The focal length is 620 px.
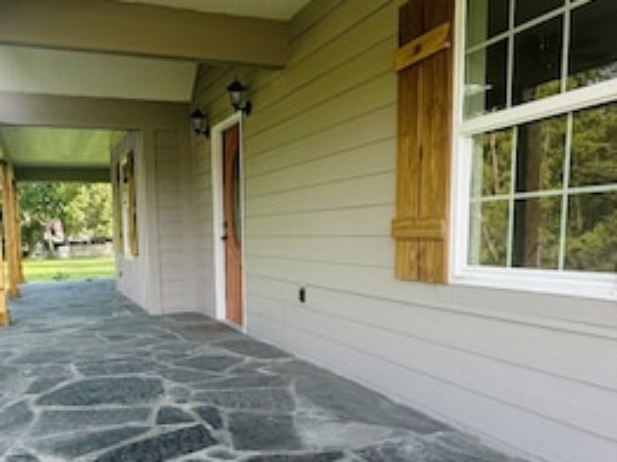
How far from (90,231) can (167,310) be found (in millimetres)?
26938

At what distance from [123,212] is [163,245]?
305 cm

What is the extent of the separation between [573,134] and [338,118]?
5.74 ft

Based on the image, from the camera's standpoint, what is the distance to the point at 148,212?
7275 millimetres

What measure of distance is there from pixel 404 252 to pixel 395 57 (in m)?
1.00

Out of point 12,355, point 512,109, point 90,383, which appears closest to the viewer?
point 512,109

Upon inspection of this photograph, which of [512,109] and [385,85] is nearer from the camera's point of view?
[512,109]

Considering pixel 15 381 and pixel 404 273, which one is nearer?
pixel 404 273

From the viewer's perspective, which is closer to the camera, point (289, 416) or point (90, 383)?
point (289, 416)

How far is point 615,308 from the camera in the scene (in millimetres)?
2211

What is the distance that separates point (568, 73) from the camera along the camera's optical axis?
253cm

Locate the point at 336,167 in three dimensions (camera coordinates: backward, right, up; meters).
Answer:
(-4.05, 0.16, 0.37)

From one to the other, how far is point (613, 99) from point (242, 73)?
3749mm

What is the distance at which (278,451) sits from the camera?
2.61 metres

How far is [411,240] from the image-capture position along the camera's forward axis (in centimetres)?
322

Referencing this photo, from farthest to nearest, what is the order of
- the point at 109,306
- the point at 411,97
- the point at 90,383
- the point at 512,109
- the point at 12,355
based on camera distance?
the point at 109,306 → the point at 12,355 → the point at 90,383 → the point at 411,97 → the point at 512,109

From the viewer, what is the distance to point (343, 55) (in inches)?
157

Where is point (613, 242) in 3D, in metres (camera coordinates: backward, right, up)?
(-2.31, 1.07, -0.06)

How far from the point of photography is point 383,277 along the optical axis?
11.7 ft

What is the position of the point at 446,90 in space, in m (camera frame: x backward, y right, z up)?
(-3.04, 0.62, 0.62)

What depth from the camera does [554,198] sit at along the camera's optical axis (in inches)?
102

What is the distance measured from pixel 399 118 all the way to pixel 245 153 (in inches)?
97.6

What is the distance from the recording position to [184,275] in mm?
7283
